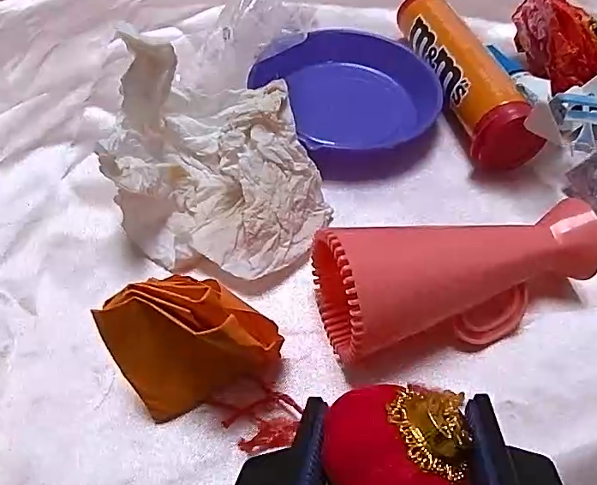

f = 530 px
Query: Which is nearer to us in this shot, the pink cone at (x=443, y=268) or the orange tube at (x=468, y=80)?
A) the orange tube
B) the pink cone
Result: B)
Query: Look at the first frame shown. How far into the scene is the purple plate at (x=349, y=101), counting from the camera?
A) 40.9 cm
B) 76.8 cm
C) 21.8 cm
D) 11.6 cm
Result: C)
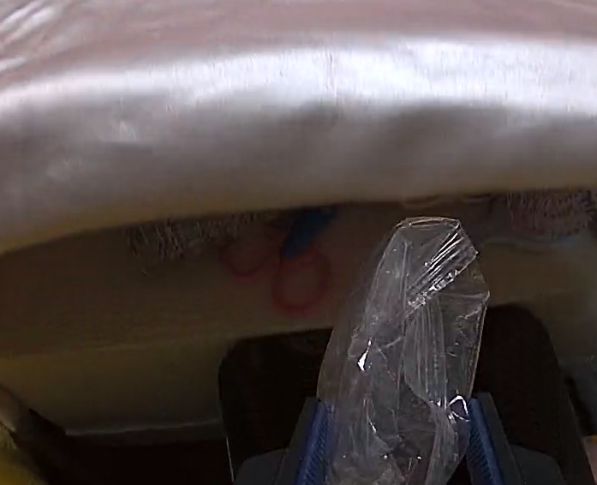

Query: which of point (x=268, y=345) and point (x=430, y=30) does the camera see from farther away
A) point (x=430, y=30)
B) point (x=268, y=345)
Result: B)
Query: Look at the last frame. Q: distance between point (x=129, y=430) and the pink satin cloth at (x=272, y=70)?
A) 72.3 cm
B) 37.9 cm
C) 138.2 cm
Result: B)
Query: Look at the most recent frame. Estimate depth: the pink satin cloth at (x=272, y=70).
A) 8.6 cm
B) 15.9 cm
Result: B)
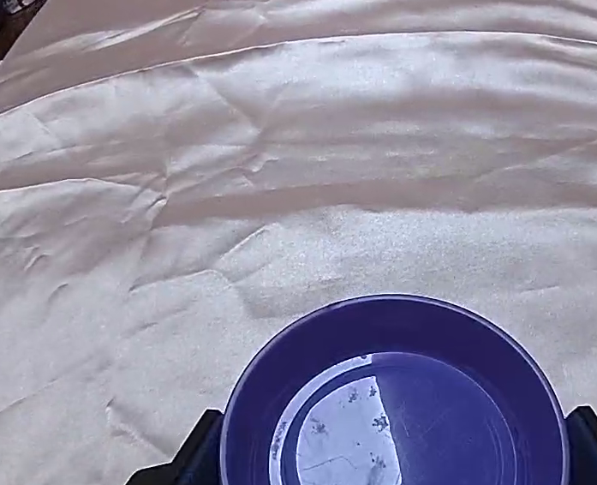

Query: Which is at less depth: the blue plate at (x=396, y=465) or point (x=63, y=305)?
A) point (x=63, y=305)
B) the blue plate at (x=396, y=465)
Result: B)
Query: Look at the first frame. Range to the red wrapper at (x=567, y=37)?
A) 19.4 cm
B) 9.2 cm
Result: A)
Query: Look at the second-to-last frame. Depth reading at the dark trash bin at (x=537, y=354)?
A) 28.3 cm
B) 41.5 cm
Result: A)
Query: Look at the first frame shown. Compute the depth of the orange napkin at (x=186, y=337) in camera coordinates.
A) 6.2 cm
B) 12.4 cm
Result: B)
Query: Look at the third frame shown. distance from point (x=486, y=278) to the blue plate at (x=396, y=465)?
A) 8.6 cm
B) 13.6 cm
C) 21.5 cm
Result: A)
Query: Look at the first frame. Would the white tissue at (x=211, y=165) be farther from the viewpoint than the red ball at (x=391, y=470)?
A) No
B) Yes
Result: B)
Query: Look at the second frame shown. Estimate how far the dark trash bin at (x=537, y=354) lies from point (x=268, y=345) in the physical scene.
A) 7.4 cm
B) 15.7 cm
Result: B)
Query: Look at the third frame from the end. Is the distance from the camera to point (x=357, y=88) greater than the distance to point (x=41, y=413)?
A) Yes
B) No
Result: A)
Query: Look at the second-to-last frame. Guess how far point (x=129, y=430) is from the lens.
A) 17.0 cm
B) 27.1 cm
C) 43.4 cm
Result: C)
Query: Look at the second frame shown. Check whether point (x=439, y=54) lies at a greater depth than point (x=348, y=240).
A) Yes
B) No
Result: B)
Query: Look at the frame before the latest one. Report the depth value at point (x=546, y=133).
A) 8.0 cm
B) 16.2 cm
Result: B)
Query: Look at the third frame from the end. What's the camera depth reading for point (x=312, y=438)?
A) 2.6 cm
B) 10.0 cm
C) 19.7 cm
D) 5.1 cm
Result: B)
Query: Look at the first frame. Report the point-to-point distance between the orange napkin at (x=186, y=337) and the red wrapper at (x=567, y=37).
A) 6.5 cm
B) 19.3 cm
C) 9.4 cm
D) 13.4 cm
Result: B)
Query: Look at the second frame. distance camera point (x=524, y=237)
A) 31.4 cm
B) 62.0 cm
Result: A)
